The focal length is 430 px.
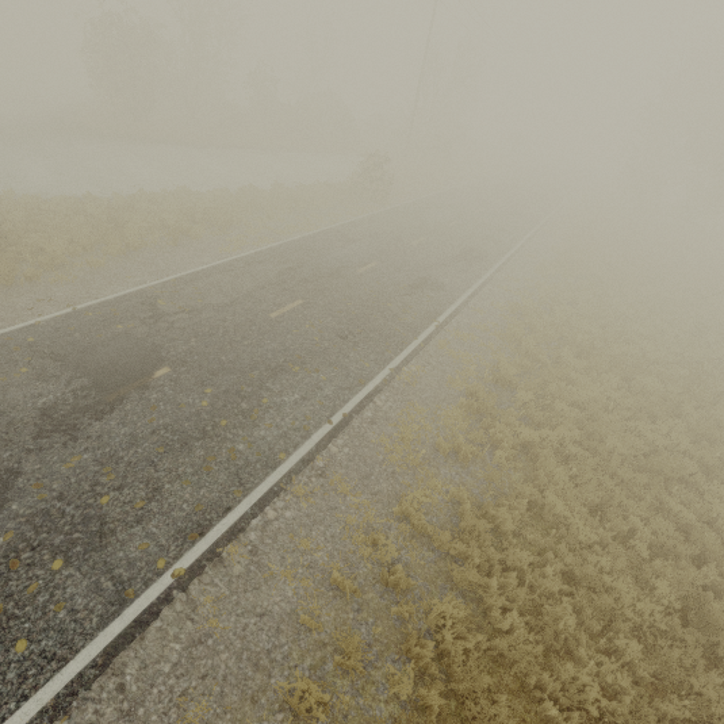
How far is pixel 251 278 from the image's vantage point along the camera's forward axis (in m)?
14.0

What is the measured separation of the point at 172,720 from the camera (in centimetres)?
474

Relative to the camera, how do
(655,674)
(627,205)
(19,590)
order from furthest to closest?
(627,205), (655,674), (19,590)

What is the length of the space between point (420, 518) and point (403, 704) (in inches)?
110

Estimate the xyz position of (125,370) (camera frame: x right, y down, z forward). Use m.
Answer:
(-5.11, 0.18, 9.05)

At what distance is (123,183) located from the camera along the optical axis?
20999 mm

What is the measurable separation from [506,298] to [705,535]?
10844 millimetres

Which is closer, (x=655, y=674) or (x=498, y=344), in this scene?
(x=655, y=674)

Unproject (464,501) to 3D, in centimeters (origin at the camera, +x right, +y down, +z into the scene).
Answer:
(196, 269, 834)

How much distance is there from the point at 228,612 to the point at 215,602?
22cm

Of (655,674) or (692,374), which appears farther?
(692,374)

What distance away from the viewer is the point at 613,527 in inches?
347

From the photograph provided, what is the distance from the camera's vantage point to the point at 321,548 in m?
6.96

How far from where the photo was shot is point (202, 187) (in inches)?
901

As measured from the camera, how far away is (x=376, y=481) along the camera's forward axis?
8.44 metres

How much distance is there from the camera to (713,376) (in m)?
15.1

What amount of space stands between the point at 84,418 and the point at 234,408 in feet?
8.99

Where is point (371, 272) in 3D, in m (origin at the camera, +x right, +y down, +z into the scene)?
(0.31, -3.32, 16.39)

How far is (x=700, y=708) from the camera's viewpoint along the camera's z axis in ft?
20.5

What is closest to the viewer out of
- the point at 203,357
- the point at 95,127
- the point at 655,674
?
the point at 655,674

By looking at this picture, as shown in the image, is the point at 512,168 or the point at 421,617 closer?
the point at 421,617
